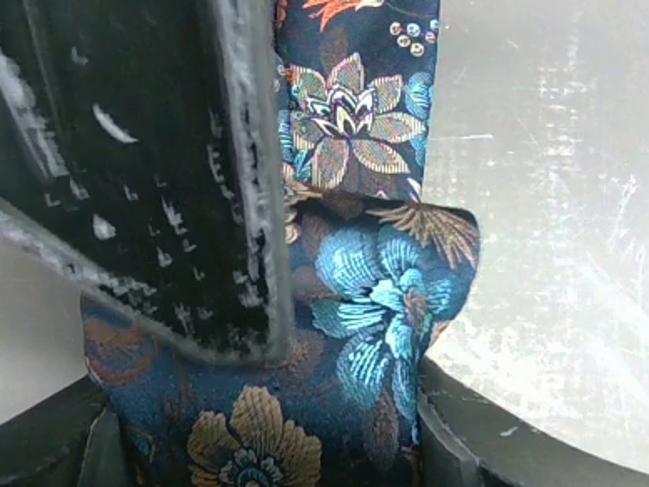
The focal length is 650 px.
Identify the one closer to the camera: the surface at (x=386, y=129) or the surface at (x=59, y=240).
the surface at (x=59, y=240)

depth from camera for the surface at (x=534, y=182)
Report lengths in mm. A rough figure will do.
157 mm

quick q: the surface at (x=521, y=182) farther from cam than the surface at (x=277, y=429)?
yes

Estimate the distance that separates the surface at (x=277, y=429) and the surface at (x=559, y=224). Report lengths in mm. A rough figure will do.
96 mm

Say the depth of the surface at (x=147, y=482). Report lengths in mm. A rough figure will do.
97 mm

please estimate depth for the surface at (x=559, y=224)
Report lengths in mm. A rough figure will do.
157 mm

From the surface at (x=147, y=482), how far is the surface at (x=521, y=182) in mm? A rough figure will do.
107 mm

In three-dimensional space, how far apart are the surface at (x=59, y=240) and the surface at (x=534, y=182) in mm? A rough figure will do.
119 mm

